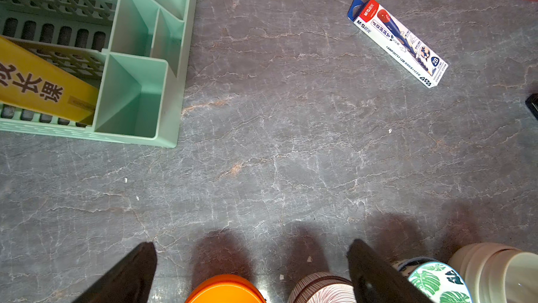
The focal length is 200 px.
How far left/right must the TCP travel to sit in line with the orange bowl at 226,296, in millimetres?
29 millimetres to the left
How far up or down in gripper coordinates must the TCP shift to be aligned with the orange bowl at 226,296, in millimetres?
178 millimetres down
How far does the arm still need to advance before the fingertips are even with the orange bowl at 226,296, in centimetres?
Roughly 7.0 centimetres
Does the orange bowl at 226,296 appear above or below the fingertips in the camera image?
Below
